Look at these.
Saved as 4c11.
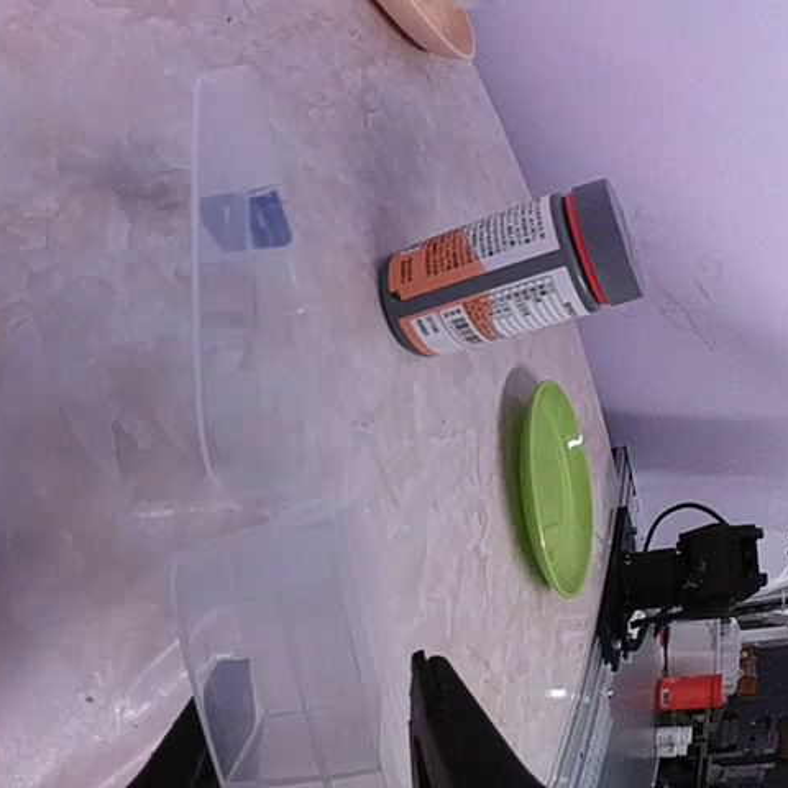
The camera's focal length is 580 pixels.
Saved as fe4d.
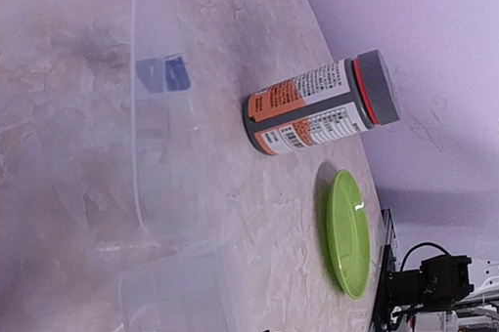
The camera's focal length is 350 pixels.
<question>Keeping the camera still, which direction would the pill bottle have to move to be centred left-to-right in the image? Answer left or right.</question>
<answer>left</answer>
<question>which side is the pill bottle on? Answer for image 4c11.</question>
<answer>right</answer>
